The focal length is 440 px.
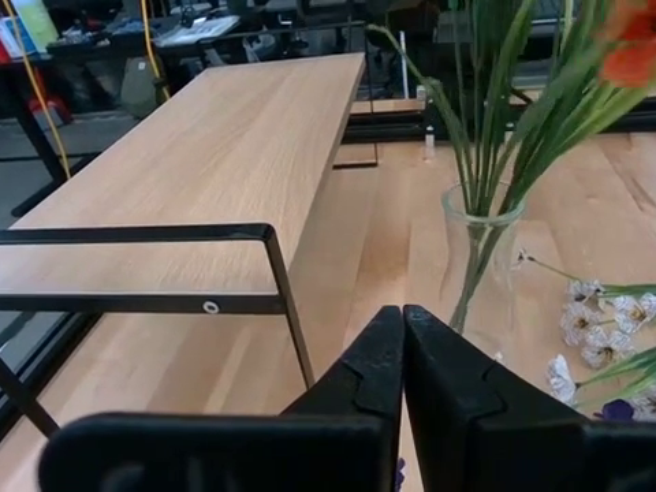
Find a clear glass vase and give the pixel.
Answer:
(479, 260)

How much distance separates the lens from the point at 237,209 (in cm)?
26.8

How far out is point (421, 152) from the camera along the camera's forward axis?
611mm

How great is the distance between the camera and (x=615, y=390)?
286mm

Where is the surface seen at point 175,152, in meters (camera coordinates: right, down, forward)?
(-0.118, -0.072, 0.348)

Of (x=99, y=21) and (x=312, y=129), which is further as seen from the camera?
(x=99, y=21)

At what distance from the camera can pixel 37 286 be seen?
0.767 feet

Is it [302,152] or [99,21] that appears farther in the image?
[99,21]

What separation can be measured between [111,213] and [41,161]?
10.422 ft

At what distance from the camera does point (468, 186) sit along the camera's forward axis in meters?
0.218

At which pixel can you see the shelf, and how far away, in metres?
[219, 151], 0.340 metres

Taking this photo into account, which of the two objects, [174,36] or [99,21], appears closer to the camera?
[174,36]

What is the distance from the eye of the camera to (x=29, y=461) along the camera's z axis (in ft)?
1.051

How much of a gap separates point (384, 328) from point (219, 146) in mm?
290

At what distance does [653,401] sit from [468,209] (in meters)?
0.172

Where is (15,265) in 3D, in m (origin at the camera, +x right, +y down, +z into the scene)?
(-0.174, 0.011, 0.252)

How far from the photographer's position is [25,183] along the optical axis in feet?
8.841

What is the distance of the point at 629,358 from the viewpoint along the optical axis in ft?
0.974

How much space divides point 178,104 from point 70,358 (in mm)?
256
